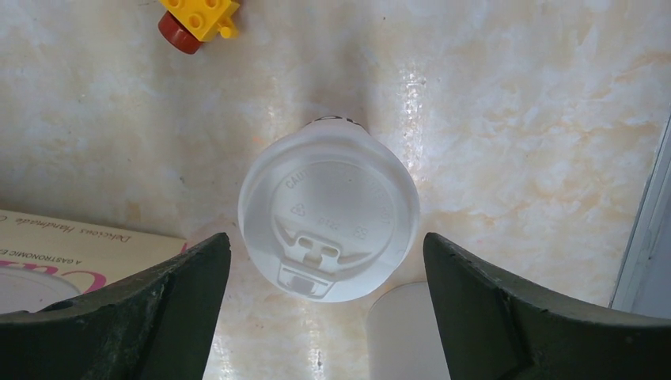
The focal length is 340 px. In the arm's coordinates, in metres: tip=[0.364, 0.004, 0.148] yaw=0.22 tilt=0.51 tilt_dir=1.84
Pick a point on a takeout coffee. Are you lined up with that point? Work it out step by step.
Takeout coffee: pixel (327, 229)
Spot straight below the gripper: (327, 226)
Offset right in the picture ≈ 0.000 m
Offset up in the picture ≈ -0.002 m
Picture right, in the arm's axes = (cos(yaw), sin(yaw)) = (cos(0.22), sin(0.22)) = (0.976, 0.218)
Picture up, in the arm's axes = (-sin(yaw), cos(yaw)) = (-0.218, 0.976)
Move = offset right · picture right + offset up · picture up = 0.000 · (0.976, 0.218) + (-0.002) · (-0.218, 0.976) = (0.000, -0.002) m
Goal = tip + move = (0.364, 0.004) + (0.000, -0.002) = (0.364, 0.002) m
Length of the move = √(0.000² + (-0.002)²) = 0.002 m
Lined up (within 0.02 m)? 0.002 < 0.02, so yes
